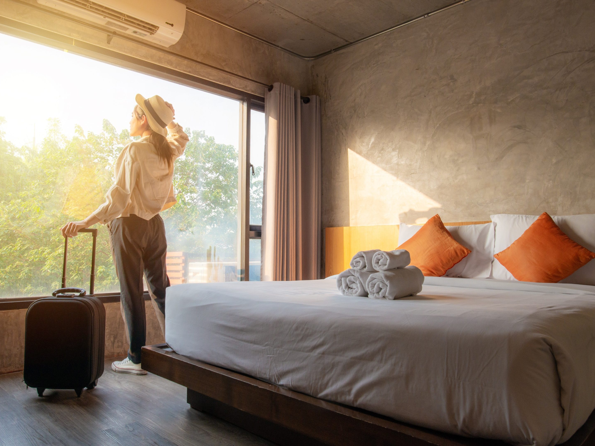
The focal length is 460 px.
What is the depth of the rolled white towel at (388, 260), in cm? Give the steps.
Edges: (371, 262), (409, 255)
Actual size ≈ 16.9 cm
Size in the image = √((409 − 371)² + (262 − 255)²) = 39 px
Depth = focal length × actual size ÷ size in the image = 460 × 16.9 ÷ 39 = 199.3 cm
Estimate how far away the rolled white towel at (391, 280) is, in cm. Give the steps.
Edges: (366, 289), (423, 277)
Actual size ≈ 24.5 cm
Size in the image = √((423 − 366)² + (289 − 277)²) = 58 px
Depth = focal length × actual size ÷ size in the image = 460 × 24.5 ÷ 58 = 194.3 cm
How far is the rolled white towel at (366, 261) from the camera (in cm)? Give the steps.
Edges: (350, 267), (380, 250)
Actual size ≈ 15.7 cm
Size in the image = √((380 − 350)² + (267 − 250)²) = 34 px
Depth = focal length × actual size ÷ size in the image = 460 × 15.7 ÷ 34 = 212.4 cm
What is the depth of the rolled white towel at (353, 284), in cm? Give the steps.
Edges: (340, 272), (373, 272)
Actual size ≈ 15.1 cm
Size in the image = 373 − 340 = 33 px
Depth = focal length × actual size ÷ size in the image = 460 × 15.1 ÷ 33 = 210.5 cm
